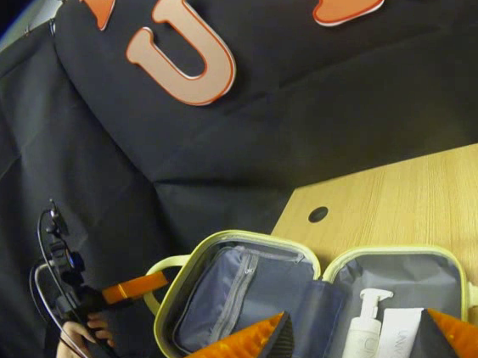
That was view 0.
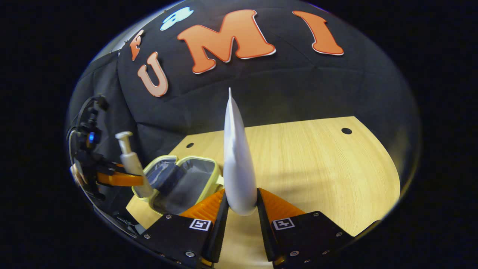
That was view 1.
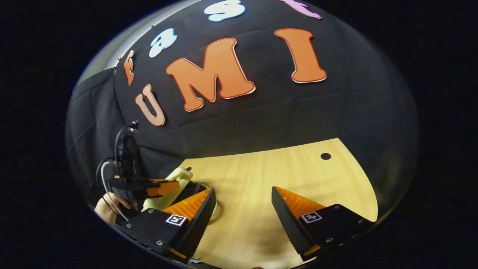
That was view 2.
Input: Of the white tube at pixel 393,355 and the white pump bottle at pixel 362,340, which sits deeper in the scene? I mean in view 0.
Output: the white pump bottle
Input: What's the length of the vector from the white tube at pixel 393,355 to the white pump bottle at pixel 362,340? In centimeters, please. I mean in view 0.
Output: about 5.0 cm
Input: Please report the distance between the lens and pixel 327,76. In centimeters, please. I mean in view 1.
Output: about 33.9 cm
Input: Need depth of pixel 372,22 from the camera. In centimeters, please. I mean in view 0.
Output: about 33.0 cm
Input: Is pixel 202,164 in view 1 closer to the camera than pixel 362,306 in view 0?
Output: no
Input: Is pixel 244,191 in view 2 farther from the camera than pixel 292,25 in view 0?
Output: yes
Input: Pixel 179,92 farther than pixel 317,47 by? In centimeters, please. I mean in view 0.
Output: about 18.6 cm
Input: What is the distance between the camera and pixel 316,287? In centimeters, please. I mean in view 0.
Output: about 36.7 cm
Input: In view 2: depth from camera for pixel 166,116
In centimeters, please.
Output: about 60.4 cm
